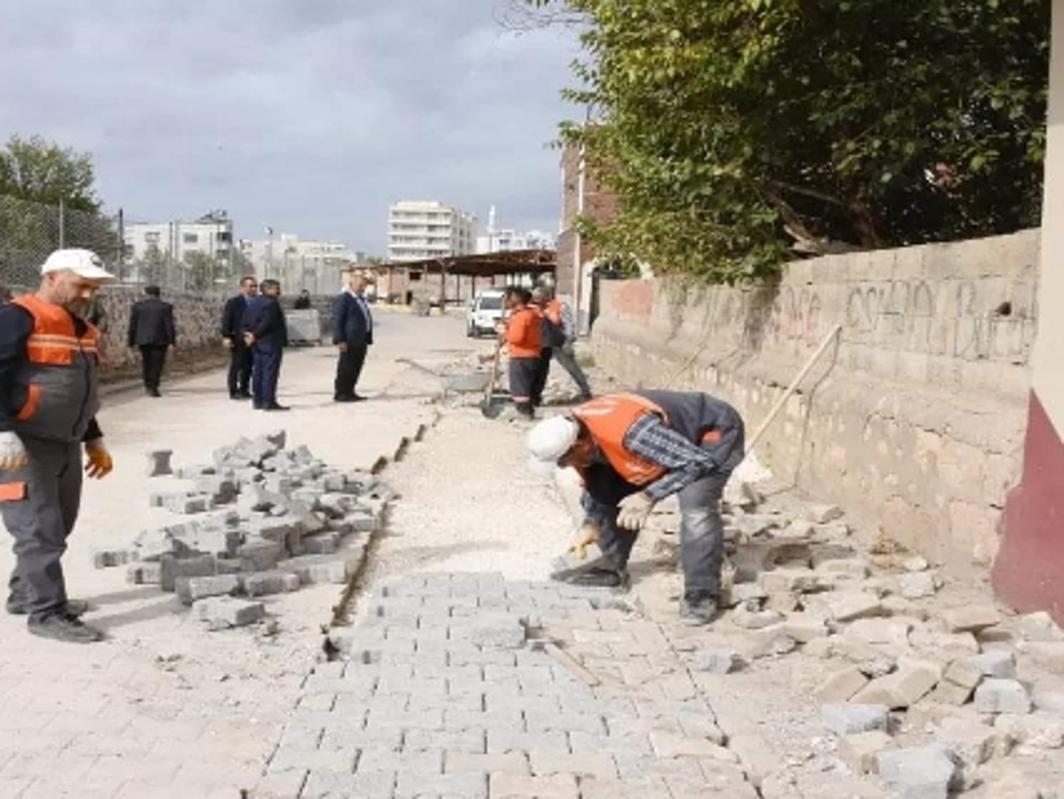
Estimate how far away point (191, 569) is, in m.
6.152
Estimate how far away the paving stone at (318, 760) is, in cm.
390.0
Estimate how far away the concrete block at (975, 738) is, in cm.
399.8
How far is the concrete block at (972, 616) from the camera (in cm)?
523.0
